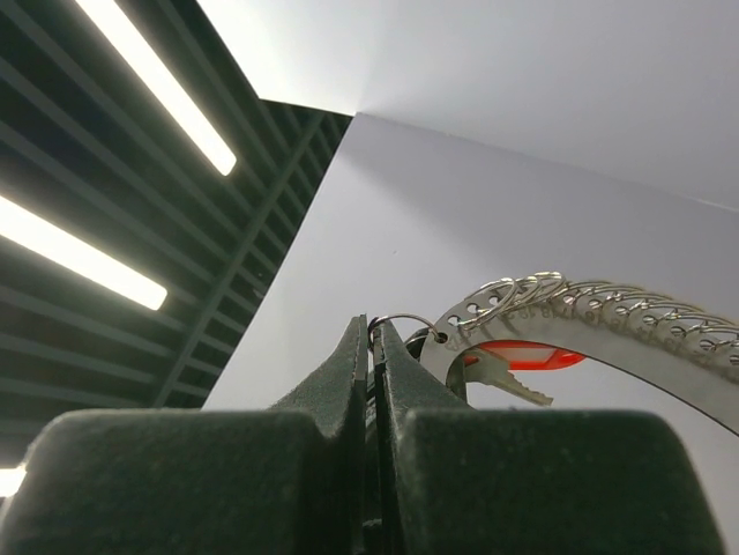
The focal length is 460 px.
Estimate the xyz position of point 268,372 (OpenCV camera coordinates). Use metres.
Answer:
(-0.209, 0.171, 0.871)

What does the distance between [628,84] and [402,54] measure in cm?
36.1

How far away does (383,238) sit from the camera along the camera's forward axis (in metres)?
0.916

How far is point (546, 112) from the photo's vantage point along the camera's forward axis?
0.773 metres

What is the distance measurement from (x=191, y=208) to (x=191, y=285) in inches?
16.33

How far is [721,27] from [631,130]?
7.98 inches

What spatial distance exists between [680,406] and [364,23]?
0.799m

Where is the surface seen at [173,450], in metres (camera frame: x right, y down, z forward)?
(-0.015, 0.012, 0.033)

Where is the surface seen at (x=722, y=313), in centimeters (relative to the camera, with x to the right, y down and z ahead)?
(57.3, 5.0, 74.4)

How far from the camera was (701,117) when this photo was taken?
25.91 inches

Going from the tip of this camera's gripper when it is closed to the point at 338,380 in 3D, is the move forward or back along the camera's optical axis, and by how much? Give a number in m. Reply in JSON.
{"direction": "back", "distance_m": 0.057}

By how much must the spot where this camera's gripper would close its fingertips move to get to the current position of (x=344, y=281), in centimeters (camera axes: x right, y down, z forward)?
(-6.4, -2.0, 75.5)

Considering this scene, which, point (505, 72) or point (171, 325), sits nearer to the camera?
point (505, 72)

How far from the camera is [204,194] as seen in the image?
2.155 m

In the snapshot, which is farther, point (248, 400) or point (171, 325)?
point (171, 325)

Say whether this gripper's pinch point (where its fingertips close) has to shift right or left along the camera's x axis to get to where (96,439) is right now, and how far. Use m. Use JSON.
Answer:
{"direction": "left", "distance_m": 0.020}

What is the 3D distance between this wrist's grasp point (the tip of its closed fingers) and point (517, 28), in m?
0.649

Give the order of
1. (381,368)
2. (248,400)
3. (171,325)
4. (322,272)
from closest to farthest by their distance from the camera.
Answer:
(381,368), (248,400), (322,272), (171,325)

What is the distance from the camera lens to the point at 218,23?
0.889 m

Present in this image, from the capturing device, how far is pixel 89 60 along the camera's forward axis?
146.8cm

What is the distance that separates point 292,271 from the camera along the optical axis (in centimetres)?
93.6

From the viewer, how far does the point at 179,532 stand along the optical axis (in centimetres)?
3.0

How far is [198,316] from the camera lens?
242.8 cm

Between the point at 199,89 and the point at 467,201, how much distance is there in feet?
4.993

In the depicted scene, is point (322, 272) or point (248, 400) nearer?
point (248, 400)

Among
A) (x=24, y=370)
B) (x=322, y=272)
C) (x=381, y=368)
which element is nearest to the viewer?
(x=381, y=368)

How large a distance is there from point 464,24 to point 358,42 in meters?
0.205
